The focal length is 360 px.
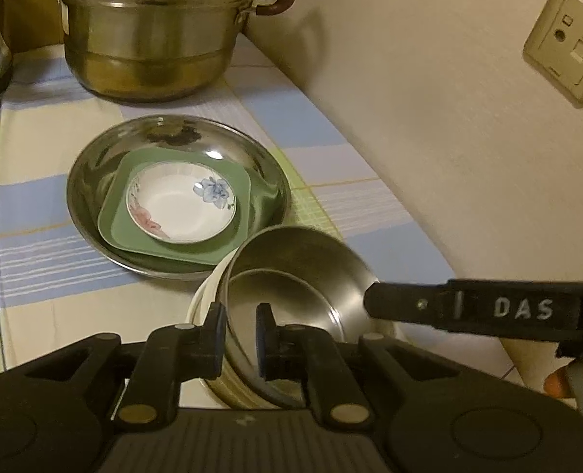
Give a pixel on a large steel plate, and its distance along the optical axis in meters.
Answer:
[94,188], 0.302 meters

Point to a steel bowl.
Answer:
(297, 284)

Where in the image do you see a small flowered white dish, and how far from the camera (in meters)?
(182, 201), 0.345 meters

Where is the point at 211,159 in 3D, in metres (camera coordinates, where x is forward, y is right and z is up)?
(0.376, -0.085, 0.083)

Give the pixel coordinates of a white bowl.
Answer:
(200, 298)

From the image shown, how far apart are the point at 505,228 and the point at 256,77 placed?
441 millimetres

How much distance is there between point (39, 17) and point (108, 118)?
286 millimetres

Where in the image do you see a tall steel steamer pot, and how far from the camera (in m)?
[156, 13], 0.335 m

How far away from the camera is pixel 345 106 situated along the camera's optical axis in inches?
20.44

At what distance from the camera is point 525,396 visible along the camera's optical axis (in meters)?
0.061

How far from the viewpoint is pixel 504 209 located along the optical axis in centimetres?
34.9

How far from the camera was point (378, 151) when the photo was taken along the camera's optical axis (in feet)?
1.610

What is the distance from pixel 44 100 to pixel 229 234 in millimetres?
336

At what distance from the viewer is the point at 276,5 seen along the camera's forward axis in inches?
15.87

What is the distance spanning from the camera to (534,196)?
1.031 ft

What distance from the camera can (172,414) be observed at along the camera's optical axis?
0.059m

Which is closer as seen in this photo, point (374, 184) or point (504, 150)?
point (504, 150)

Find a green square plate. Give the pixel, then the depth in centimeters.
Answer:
(117, 225), 30.6 centimeters

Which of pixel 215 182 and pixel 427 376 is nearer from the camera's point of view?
pixel 427 376

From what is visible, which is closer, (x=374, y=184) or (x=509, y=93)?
(x=509, y=93)

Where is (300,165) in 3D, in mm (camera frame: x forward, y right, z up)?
(447, 12, 89)

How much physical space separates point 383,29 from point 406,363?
46.1 cm

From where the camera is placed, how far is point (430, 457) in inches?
1.93
